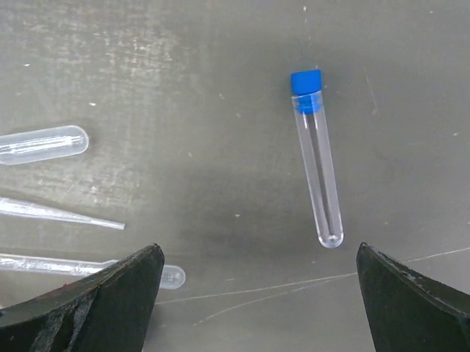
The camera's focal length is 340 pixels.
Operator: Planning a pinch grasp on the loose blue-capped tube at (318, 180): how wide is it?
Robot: 14 millimeters
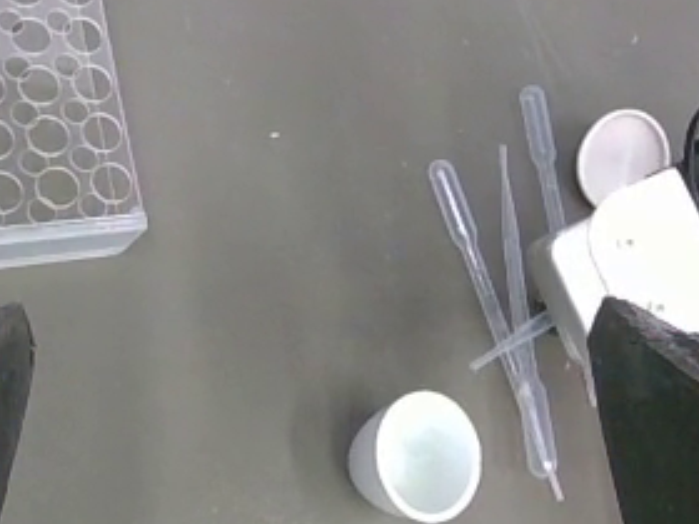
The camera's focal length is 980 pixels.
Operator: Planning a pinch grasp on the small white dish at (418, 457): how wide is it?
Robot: 47 millimeters
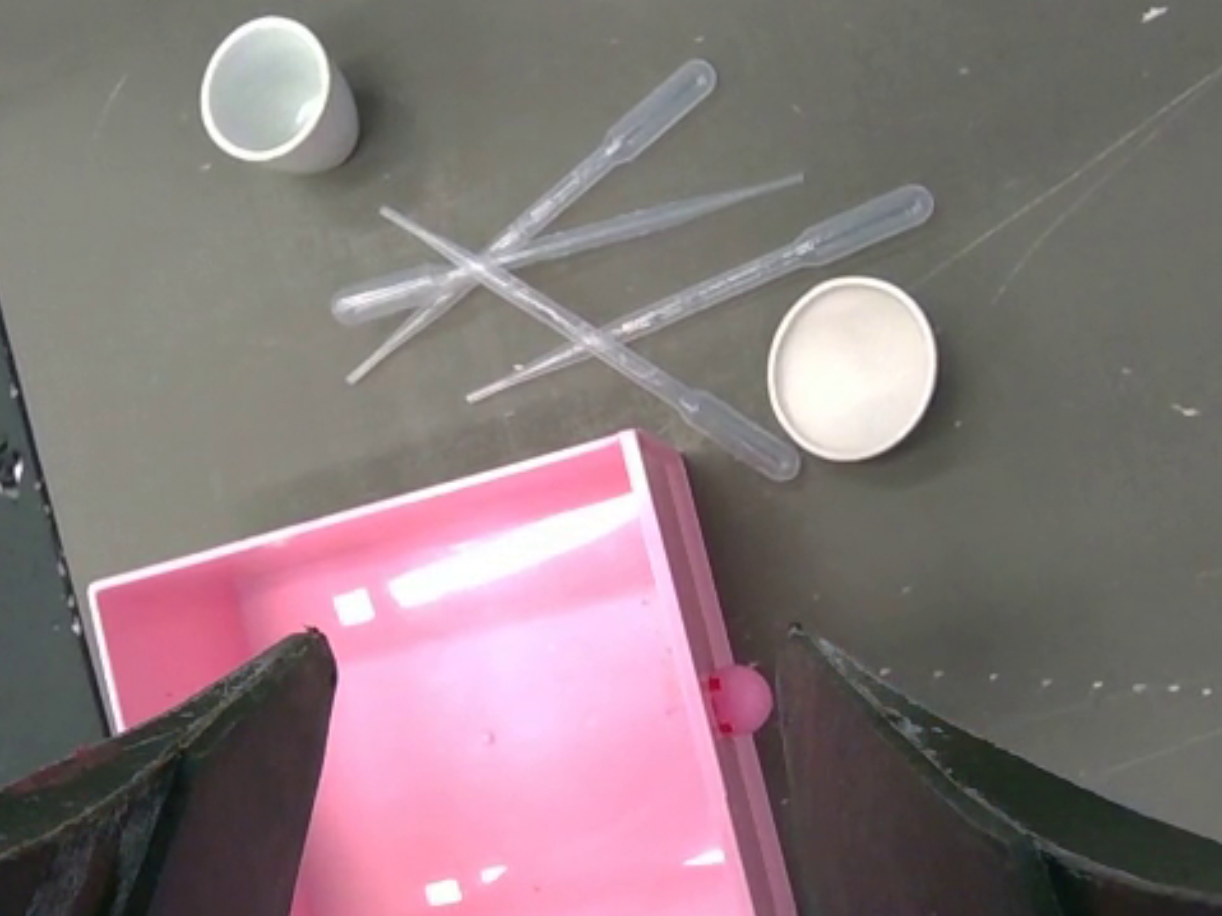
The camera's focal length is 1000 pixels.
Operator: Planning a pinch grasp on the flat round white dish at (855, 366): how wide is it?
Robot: 51 millimeters
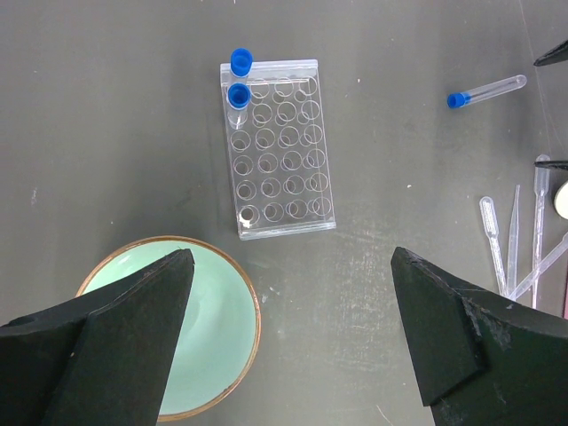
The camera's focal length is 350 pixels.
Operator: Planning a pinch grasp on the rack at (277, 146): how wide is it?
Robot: 85 millimeters
